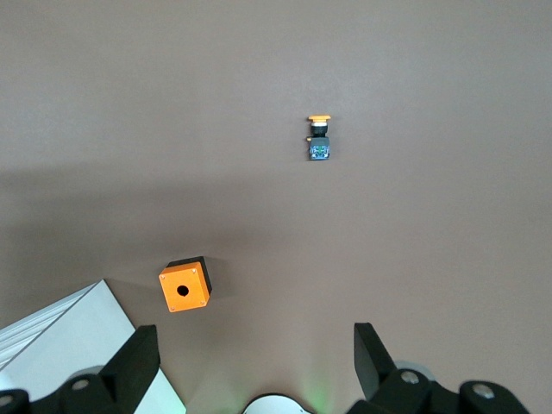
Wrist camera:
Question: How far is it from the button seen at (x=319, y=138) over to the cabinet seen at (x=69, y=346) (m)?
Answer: It's about 0.522 m.

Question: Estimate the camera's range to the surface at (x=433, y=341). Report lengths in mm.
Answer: The depth is 705 mm.

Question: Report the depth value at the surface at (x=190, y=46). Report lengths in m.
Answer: Close to 0.572 m.

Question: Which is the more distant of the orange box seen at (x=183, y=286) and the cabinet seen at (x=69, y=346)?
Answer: The orange box is farther.

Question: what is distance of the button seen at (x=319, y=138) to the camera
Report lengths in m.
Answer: It's about 0.584 m away.

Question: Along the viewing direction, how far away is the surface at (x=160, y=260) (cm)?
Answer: Roughly 66.2 cm.

